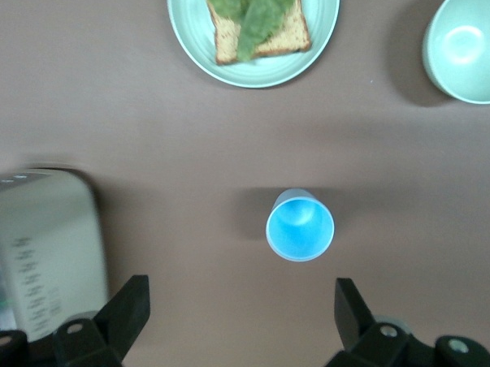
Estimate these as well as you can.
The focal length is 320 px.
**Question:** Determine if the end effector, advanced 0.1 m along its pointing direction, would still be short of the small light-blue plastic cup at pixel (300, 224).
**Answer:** yes

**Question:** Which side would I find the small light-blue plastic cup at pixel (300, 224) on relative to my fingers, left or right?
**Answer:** It's right for the small light-blue plastic cup at pixel (300, 224).

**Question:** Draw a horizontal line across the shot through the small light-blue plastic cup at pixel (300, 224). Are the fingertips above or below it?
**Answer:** In the shot, the fingertips are below the small light-blue plastic cup at pixel (300, 224).

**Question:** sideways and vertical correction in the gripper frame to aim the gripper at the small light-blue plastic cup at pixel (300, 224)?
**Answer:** To center the small light-blue plastic cup at pixel (300, 224) on the tool axis, the gripper moves 0.063 m right and 0.031 m down.

